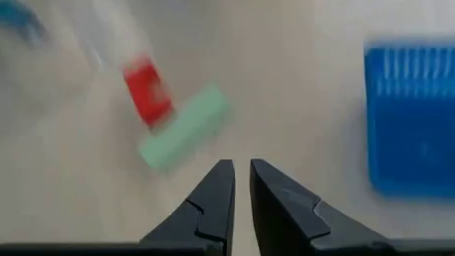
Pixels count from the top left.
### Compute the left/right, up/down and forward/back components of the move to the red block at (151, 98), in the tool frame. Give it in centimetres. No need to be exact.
7cm to the left / 3cm down / 19cm forward

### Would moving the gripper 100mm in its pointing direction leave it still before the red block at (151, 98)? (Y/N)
Y

